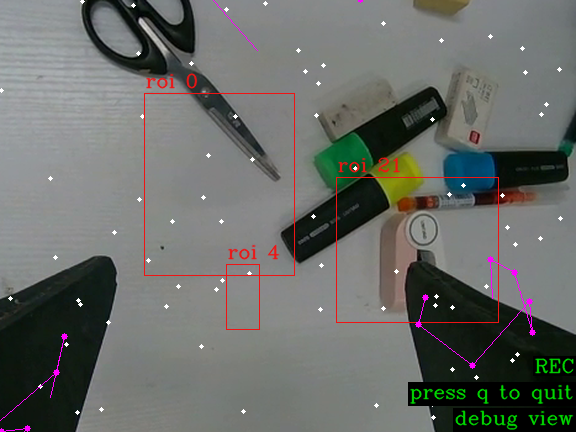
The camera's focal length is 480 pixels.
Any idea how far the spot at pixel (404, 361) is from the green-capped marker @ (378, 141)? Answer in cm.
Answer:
15.5 centimetres
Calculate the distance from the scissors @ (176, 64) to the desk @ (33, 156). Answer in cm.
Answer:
10.0 centimetres
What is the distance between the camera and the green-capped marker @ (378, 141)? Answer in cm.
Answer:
32.2 centimetres
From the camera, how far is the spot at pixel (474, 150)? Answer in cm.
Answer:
34.5 centimetres
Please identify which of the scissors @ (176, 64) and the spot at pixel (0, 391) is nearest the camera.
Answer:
the spot at pixel (0, 391)
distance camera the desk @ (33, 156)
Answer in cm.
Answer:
27.4 centimetres
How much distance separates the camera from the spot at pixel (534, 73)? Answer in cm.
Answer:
37.7 centimetres
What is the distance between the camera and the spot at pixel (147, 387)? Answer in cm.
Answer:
29.0 centimetres
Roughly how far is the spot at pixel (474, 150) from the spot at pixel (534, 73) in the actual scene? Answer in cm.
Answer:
9.4 centimetres
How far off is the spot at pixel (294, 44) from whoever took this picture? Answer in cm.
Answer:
32.1 centimetres
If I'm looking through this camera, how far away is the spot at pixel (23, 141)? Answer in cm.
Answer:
27.2 centimetres
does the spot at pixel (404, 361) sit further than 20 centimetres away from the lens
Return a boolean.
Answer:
true
